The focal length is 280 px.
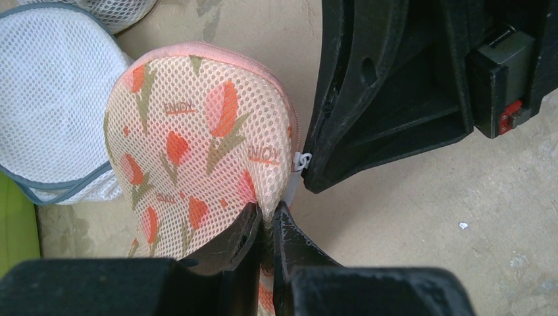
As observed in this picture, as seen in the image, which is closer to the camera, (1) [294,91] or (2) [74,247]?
(1) [294,91]

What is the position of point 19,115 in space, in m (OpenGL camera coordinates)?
(-0.240, 0.041, -0.256)

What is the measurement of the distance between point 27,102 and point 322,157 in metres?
0.288

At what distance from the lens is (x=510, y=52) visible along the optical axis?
0.264 feet

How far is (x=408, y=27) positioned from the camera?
8.3 centimetres

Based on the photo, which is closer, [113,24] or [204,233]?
[204,233]

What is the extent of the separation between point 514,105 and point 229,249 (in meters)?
0.111

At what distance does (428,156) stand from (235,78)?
16.8 cm

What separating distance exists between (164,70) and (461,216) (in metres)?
0.233

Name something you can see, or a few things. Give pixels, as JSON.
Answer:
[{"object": "round white-grey mesh bag", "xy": [46, 112]}, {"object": "peanut-shaped pinkish-beige mesh laundry bag", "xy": [198, 145]}]

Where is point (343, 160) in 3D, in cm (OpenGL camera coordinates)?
(2.9, 0.0, -13.6)

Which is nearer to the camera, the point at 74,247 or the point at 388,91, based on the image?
the point at 388,91

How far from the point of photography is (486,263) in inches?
8.47

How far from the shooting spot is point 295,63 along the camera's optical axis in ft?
0.811

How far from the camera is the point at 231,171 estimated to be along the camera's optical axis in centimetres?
15.0

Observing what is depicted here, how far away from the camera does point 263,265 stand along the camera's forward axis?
0.125m

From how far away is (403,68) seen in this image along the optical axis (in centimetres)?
10.3

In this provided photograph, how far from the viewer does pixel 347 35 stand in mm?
99
